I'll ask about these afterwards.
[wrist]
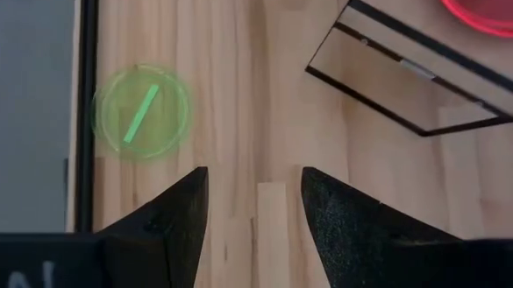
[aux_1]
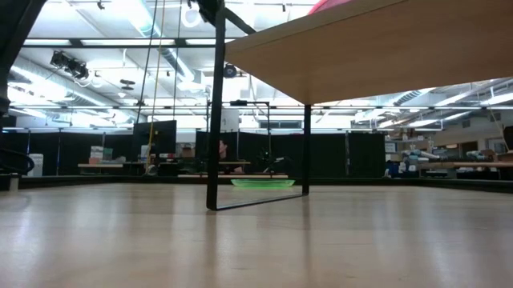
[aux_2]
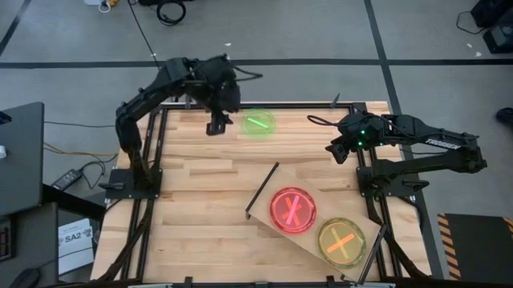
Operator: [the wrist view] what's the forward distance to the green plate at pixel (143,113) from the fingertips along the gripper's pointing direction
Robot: Close to 32.4 cm.
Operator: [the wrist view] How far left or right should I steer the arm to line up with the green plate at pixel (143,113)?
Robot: 15.2 cm left, more or less.
